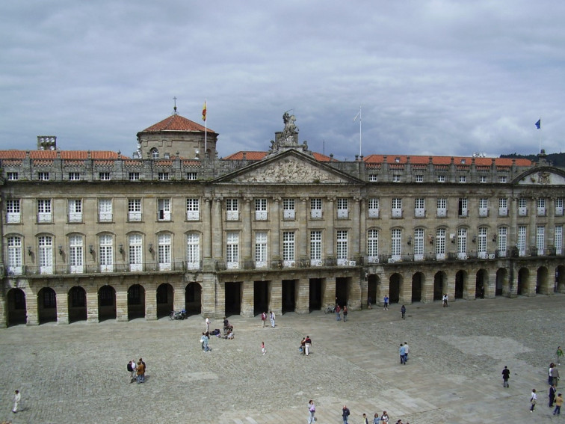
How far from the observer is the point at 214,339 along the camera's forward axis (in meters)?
41.3

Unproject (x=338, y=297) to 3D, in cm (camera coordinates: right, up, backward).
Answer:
(540, -823, -5481)

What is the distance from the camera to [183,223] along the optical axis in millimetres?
47594

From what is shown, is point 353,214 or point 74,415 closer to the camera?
point 74,415

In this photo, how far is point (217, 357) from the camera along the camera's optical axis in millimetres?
37250

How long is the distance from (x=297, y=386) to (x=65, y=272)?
22.7 metres

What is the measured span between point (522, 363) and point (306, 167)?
2295 cm

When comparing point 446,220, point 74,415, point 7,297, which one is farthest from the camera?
point 446,220

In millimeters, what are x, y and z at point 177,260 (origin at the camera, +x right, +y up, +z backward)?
(-8726, -4037, -47562)

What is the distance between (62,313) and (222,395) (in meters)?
20.3

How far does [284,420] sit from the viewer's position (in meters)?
27.4

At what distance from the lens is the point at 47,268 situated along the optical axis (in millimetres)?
44750

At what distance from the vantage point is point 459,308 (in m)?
52.3

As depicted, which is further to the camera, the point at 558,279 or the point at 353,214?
the point at 558,279

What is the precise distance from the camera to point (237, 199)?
159 ft

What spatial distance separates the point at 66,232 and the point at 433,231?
32.6 m

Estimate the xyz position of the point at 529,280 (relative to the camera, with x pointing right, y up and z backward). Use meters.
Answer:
(25.23, -7.02, -58.47)

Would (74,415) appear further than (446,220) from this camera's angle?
No

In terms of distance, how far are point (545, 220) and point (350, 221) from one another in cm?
2252

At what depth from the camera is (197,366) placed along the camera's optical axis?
3538 centimetres

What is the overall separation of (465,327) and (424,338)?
5.38 metres

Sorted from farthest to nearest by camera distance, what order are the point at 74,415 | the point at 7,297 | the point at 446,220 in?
the point at 446,220, the point at 7,297, the point at 74,415

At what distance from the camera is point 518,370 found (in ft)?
115
